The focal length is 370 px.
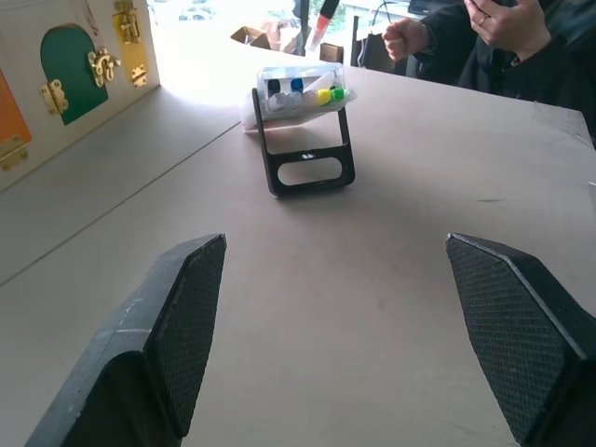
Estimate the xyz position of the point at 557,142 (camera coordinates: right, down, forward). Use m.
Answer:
(0.282, -0.091, 0.397)

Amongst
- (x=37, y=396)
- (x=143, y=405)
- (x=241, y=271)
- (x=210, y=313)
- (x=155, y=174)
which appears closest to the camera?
(x=143, y=405)

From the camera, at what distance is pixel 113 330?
0.061 metres

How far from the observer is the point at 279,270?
0.237 m

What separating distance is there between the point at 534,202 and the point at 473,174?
0.183 feet

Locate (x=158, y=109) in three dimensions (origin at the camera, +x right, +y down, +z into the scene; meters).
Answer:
(-0.153, -0.127, 0.399)

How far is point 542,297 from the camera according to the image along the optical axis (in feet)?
0.216

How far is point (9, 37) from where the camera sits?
9.68 inches

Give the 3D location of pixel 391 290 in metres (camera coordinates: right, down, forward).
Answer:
(0.058, 0.041, 0.231)

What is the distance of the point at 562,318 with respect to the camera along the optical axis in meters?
0.062

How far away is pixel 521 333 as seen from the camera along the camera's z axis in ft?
0.228

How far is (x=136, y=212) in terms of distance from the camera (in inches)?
10.62

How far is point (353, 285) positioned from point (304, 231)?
5.8cm

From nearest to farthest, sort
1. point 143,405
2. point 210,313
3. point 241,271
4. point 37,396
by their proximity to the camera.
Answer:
1. point 143,405
2. point 210,313
3. point 37,396
4. point 241,271

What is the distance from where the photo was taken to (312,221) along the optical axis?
27.9 cm

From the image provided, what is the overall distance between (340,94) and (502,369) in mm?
213

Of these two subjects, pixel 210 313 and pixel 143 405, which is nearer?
pixel 143 405

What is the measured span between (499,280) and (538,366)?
0.73 inches

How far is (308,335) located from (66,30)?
1.000 ft

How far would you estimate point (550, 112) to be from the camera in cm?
46.7

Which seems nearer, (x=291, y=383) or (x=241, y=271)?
(x=291, y=383)

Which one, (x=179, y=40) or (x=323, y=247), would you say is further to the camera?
(x=179, y=40)

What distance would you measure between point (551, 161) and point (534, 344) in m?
0.374
